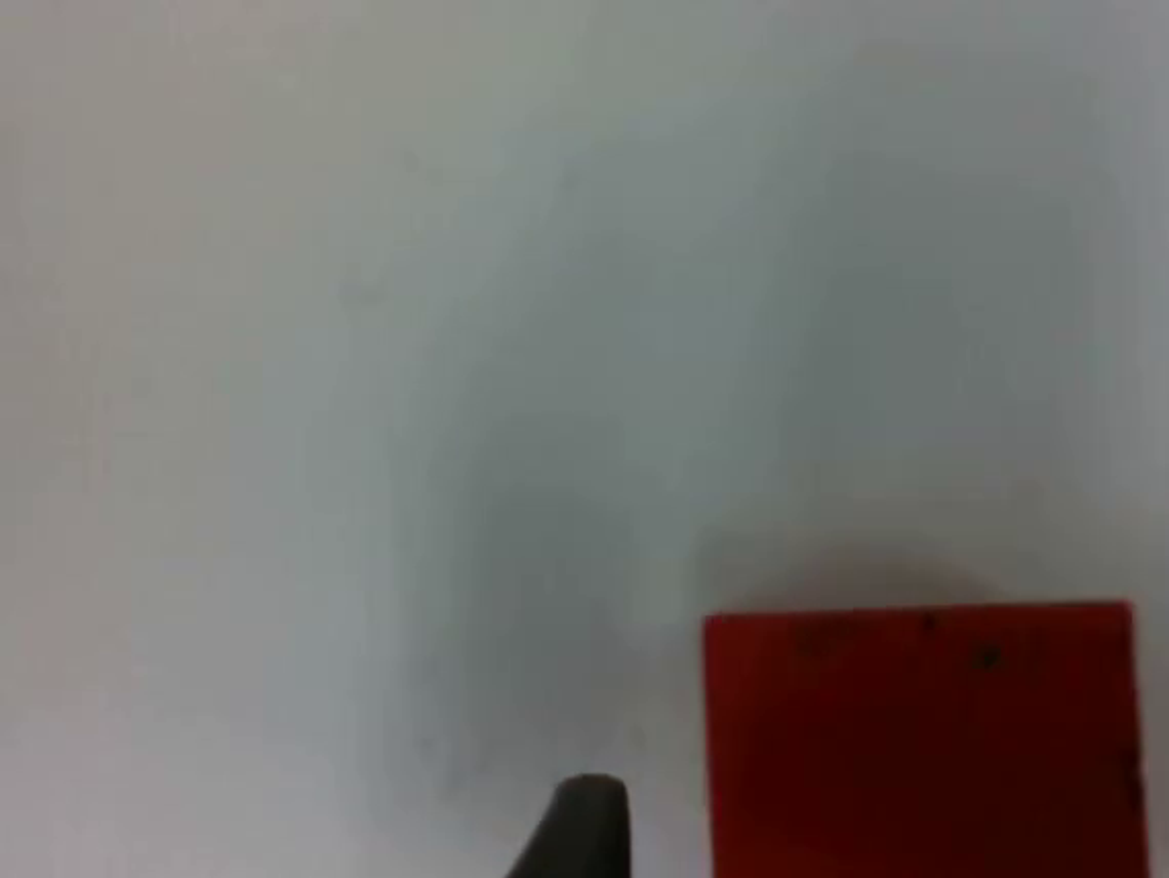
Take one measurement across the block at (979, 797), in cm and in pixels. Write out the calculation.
Physical span ≈ 5.0 cm
Opposite edges: (710, 807), (1143, 791)
Apparent span = √((1143 - 710)² + (807 - 791)²) = 433 px
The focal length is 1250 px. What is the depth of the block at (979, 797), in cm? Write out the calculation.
Depth = focal length × physical span / apparent span = 1250 × 5.0 / 433 = 14.4 cm
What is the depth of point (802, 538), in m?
0.192
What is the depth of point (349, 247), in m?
0.200
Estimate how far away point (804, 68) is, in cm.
20.0
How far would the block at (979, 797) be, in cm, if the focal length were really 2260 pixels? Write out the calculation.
Depth = focal length × physical span / apparent span = 2260 × 5.0 / 433 = 26.1 cm
